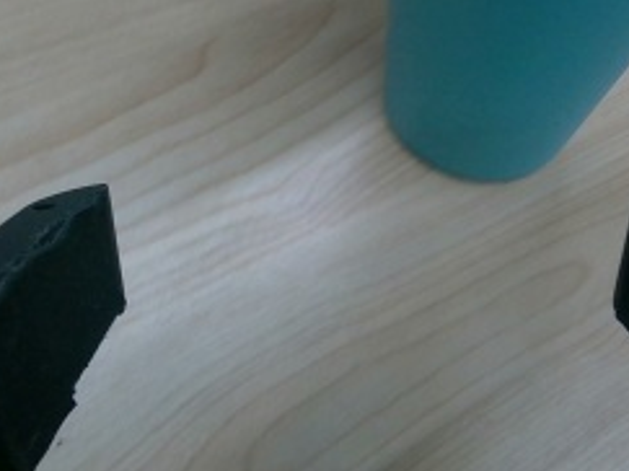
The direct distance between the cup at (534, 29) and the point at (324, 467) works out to 11.0 cm.
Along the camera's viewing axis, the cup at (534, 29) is 12.0 cm out.
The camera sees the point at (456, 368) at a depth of 14.4 cm.
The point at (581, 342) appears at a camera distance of 14.8 cm.
